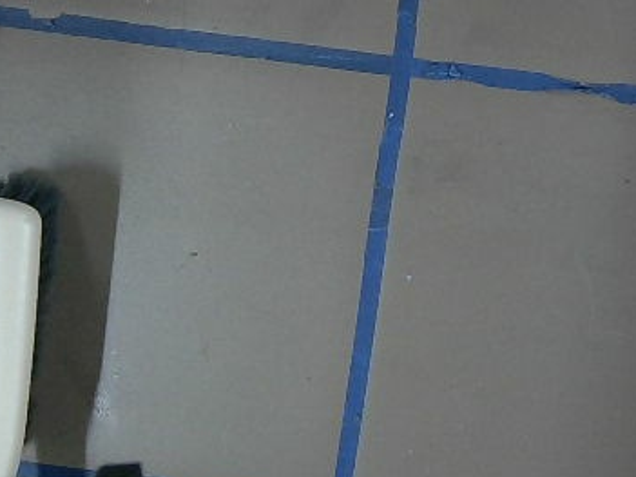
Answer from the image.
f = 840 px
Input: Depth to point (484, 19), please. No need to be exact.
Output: 41 cm
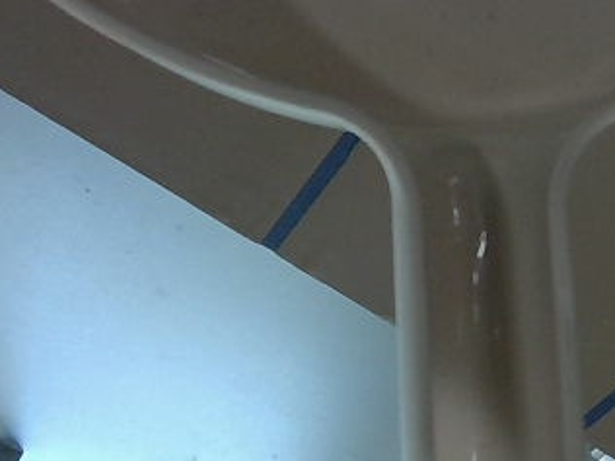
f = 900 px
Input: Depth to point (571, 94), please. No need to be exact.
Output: 21 cm
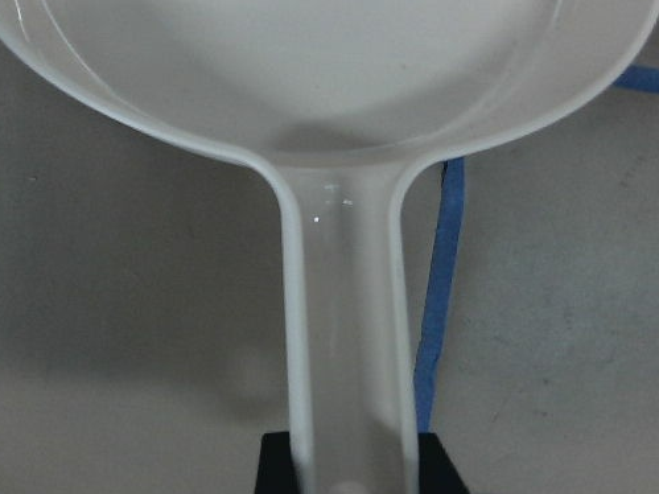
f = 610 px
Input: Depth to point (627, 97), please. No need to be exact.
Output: 26 cm
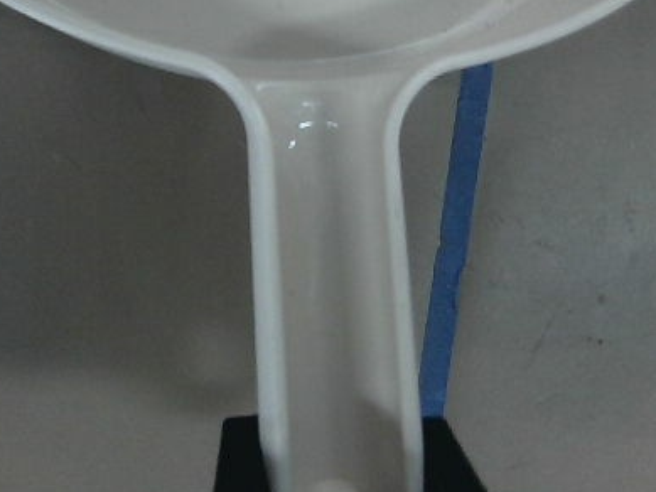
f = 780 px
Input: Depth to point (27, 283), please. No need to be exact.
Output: 24 cm
